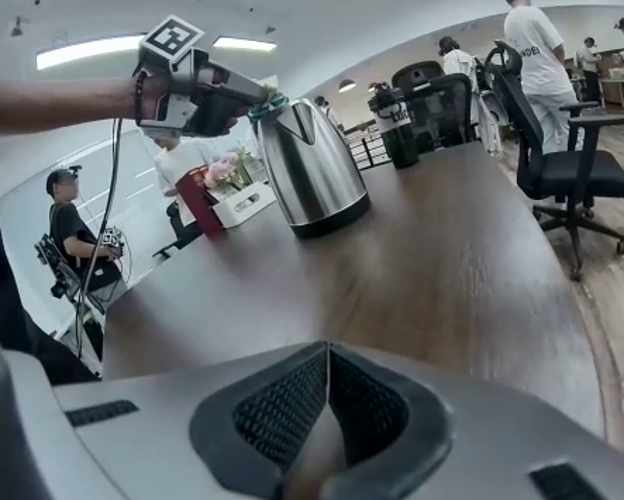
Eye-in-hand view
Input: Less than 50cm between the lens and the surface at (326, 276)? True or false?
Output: true
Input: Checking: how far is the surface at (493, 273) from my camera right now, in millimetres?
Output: approx. 125mm
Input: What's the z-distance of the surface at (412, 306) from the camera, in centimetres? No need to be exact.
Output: approx. 14cm
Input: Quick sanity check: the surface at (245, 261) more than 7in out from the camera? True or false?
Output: true
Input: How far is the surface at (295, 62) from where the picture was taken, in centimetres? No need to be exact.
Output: approx. 371cm
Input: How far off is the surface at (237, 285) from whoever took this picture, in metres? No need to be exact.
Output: approx. 0.32m
